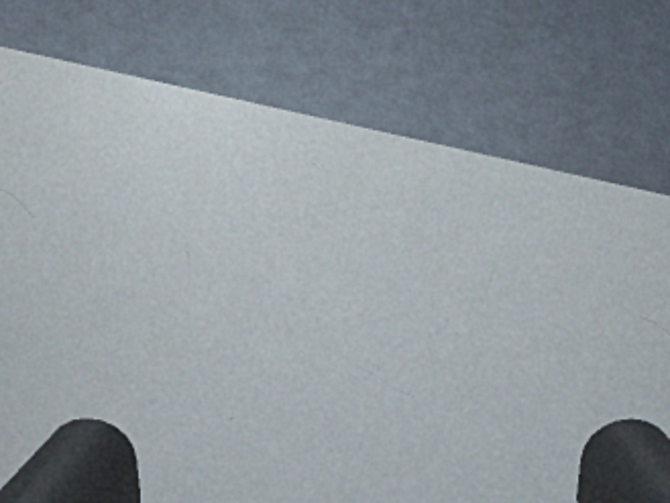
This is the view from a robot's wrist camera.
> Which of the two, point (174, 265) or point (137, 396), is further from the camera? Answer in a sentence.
The more distant is point (174, 265).
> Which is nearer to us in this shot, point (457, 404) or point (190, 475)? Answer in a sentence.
Point (190, 475) is nearer the lens.
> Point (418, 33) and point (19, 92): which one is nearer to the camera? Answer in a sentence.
That's point (19, 92).
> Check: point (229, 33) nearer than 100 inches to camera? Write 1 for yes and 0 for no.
1
